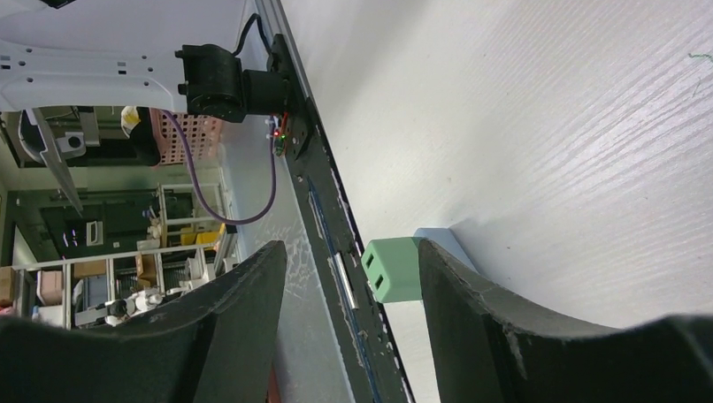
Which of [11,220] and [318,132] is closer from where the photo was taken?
[318,132]

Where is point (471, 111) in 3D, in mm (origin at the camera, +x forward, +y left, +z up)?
(272, -82, 64)

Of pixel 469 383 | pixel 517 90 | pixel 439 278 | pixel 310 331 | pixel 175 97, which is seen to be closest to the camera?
pixel 469 383

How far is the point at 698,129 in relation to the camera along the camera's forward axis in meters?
0.164

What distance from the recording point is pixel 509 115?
0.245 m

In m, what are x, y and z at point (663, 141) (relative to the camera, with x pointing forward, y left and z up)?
(0.175, -0.141, 0.027)

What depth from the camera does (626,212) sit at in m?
0.190

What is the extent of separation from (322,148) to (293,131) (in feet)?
0.278

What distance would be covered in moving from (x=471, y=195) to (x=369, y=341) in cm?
22.2

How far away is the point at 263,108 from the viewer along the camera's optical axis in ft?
1.746

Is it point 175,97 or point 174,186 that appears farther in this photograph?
point 174,186

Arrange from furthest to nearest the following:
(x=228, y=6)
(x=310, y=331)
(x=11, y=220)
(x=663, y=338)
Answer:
(x=11, y=220) → (x=228, y=6) → (x=310, y=331) → (x=663, y=338)

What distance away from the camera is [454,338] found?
9.6 cm

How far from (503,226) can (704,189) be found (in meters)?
0.106

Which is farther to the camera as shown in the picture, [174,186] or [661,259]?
[174,186]

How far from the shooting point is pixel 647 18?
0.177m

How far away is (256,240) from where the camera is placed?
0.766 m

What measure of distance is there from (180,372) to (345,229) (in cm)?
38.5

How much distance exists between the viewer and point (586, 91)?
0.202 m

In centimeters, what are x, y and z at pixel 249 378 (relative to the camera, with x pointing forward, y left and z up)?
(9.8, 2.7, -4.6)

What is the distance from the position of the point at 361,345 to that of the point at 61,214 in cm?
497.4

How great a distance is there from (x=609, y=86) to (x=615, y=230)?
7.3 centimetres

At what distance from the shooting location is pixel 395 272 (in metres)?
0.246
